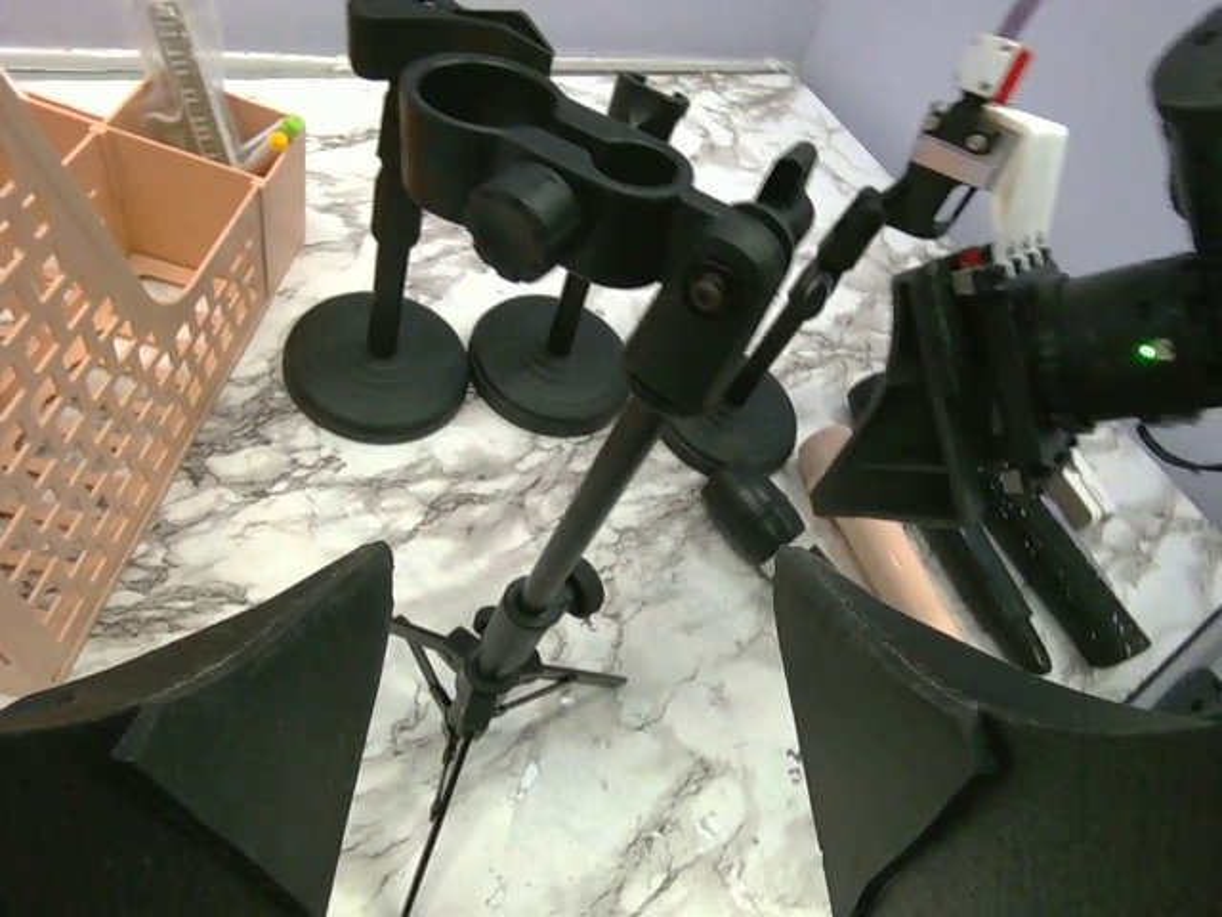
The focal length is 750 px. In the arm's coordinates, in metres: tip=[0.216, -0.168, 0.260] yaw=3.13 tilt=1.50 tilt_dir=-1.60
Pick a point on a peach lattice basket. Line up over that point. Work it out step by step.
Peach lattice basket: at (117, 363)
Going straight down, the gripper lands at: (445, 791)
Gap right in the picture ≈ -0.159 m
Gap up in the picture ≈ 0.135 m
Picture right, in the arm's axes = (cos(yaw), sin(yaw)) = (cos(3.13), sin(3.13)) = (-1.000, 0.012)
Picture up, in the arm's axes = (-sin(yaw), cos(yaw)) = (-0.012, -1.000)
Move = gap right × picture right + gap up × picture up = -0.159 × (-1.000, 0.012) + 0.135 × (-0.012, -1.000) = (0.157, -0.137) m
Goal = tip + move = (0.216, -0.168) + (0.157, -0.137) = (0.373, -0.305) m
Distance to move = √(0.157² + (-0.137)²) = 0.208 m
Lined up already (within 0.02 m)? 0.208 ≥ 0.02, so no
